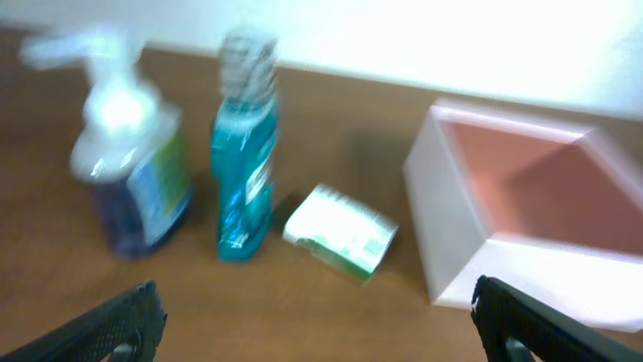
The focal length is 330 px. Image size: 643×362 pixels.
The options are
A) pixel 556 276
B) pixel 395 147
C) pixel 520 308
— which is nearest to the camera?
pixel 520 308

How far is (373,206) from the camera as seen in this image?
35.8cm

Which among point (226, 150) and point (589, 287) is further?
point (589, 287)

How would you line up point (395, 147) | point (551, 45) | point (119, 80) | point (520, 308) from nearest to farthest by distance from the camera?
1. point (520, 308)
2. point (119, 80)
3. point (395, 147)
4. point (551, 45)

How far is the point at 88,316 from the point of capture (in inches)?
2.76

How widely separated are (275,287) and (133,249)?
0.12 meters

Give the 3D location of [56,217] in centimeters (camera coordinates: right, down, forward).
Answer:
(-22.9, 3.1, 27.7)

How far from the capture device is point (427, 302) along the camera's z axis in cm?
28.2

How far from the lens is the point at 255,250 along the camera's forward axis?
286mm

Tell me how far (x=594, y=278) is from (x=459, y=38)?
480mm

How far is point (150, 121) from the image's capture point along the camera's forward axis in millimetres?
210

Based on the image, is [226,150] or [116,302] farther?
[226,150]

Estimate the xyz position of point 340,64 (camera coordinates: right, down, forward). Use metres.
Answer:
(0.032, -0.217, 0.606)

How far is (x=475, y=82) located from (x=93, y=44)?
25.32 inches

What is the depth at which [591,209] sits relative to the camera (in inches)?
13.91

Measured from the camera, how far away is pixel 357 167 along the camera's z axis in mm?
405

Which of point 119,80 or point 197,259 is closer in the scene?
point 119,80

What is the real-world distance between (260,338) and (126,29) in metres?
0.56

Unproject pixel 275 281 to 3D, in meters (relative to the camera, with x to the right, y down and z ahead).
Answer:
(-0.039, 0.082, 0.271)

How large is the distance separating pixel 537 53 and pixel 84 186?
29.12 inches

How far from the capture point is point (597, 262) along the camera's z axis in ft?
0.74

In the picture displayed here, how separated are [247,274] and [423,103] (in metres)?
0.45

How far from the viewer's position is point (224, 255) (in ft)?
0.89
